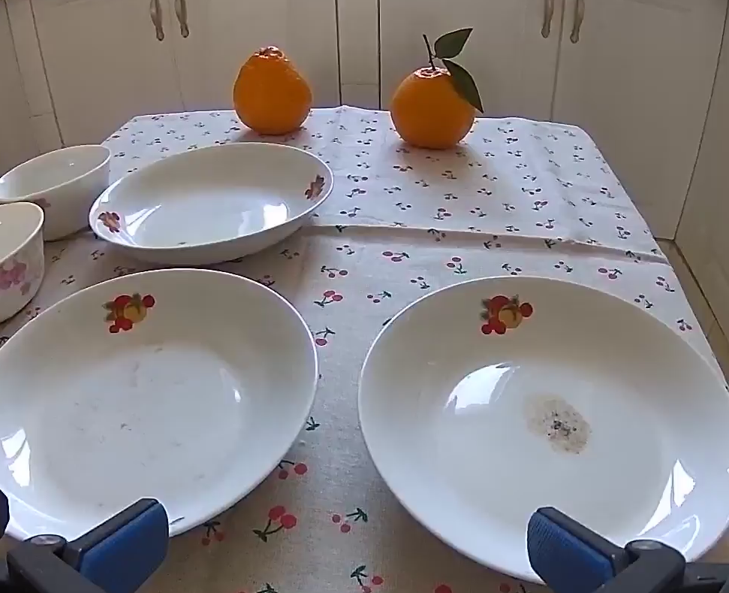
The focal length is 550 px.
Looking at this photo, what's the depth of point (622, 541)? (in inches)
Approx. 7.7 inches

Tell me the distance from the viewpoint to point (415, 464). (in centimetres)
Approx. 22.4 centimetres

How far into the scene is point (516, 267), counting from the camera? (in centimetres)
Approx. 37.1 centimetres

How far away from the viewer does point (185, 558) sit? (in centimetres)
Approx. 19.7 centimetres

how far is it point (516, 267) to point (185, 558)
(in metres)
Approx. 0.276 metres

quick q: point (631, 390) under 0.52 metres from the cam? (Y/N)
Y

